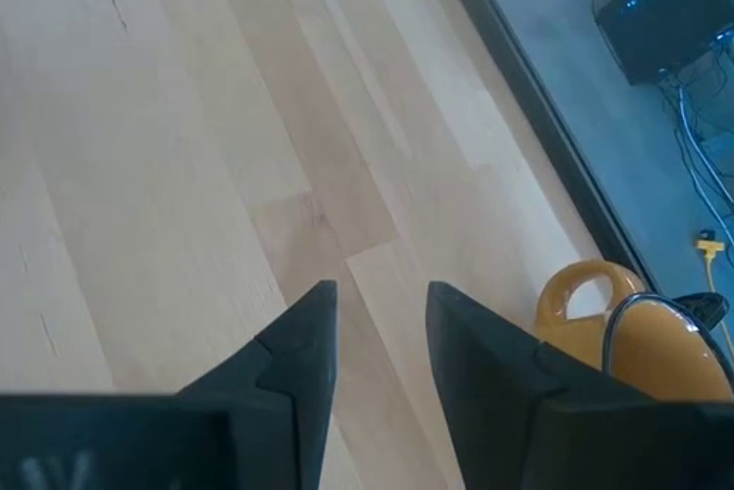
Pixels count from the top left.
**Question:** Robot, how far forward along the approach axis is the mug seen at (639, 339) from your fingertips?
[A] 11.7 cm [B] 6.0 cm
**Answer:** [A] 11.7 cm

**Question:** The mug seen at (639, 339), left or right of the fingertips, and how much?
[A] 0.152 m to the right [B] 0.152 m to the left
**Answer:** [A] 0.152 m to the right

